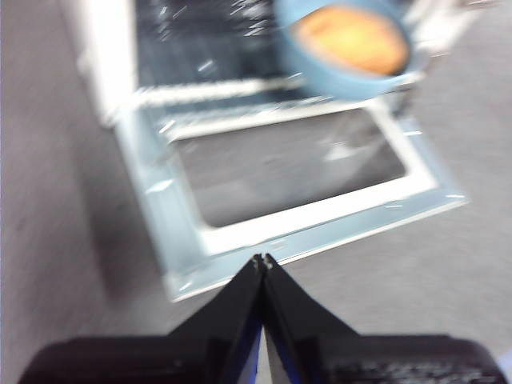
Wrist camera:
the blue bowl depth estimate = 31 centimeters.
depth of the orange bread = 33 centimeters.
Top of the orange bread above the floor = 11 centimeters.
